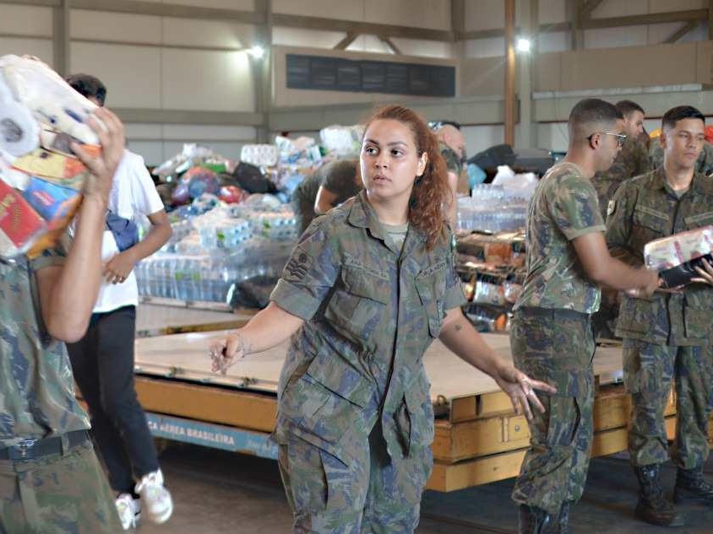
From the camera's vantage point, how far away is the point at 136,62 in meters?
19.9

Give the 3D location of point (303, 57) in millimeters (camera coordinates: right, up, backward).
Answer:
(-938, 3720, -21575)

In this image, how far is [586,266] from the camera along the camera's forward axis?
416 cm

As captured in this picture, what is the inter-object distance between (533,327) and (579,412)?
33 centimetres

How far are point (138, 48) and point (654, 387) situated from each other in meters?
16.3

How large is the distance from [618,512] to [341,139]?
20.3 ft

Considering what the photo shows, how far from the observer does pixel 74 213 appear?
2039mm

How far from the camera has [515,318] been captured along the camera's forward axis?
4.39 meters

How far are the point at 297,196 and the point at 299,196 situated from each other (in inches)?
2.2

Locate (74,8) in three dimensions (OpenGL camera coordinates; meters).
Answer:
(-4.45, 4.10, -19.03)

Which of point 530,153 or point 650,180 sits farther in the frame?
point 530,153

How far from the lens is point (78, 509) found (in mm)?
2091

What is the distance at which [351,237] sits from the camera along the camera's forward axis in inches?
123

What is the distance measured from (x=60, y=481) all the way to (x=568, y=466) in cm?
255

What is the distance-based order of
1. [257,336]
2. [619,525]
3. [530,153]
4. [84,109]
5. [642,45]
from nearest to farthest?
1. [84,109]
2. [257,336]
3. [619,525]
4. [530,153]
5. [642,45]

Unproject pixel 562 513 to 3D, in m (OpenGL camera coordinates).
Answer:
(0.75, -0.90, -4.45)

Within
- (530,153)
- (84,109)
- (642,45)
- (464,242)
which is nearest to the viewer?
(84,109)

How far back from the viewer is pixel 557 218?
4202mm

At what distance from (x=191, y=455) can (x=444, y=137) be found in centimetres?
213

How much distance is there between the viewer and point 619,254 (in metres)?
5.10

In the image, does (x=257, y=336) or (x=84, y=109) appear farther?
(x=257, y=336)

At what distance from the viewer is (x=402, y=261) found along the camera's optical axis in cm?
312

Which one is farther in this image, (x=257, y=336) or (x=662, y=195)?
(x=662, y=195)
